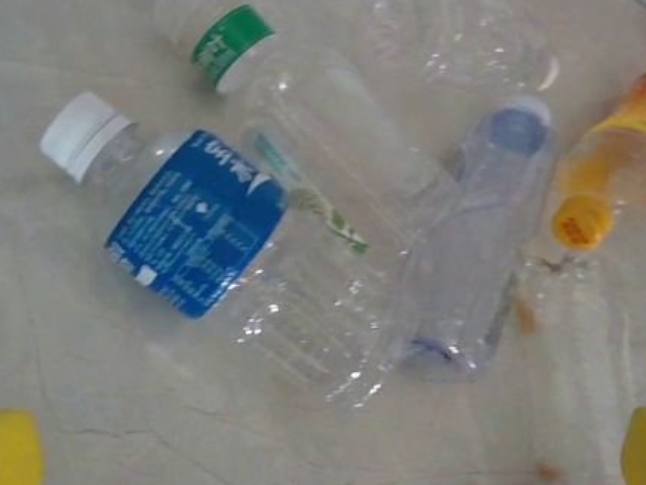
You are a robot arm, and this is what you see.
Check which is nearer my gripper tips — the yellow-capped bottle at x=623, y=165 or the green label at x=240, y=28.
The green label is the nearer one.
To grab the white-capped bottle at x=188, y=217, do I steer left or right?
Should be left.
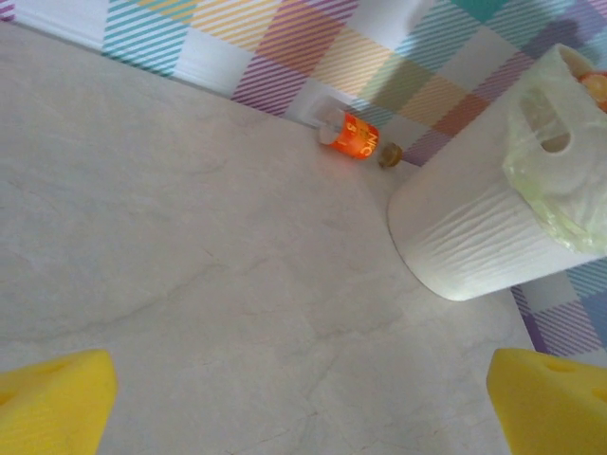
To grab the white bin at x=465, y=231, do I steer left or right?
Should be right.
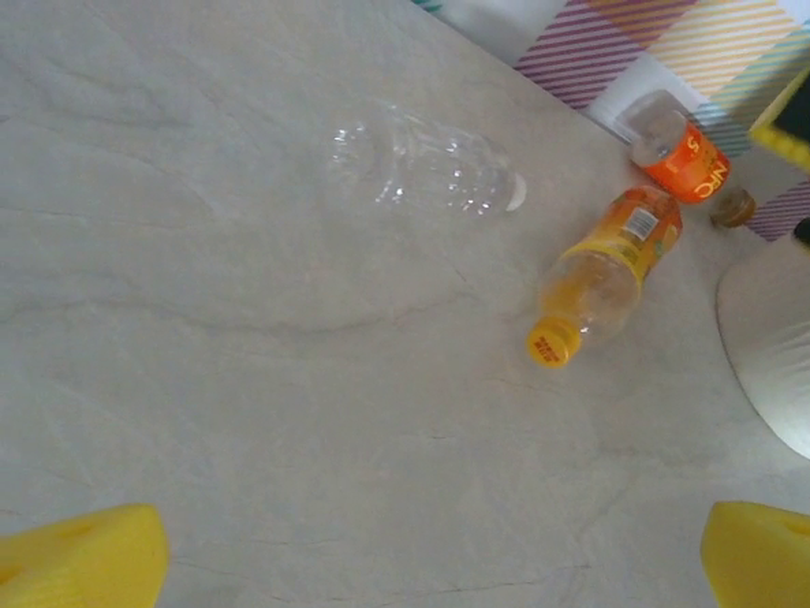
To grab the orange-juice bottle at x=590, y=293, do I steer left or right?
Should be right.
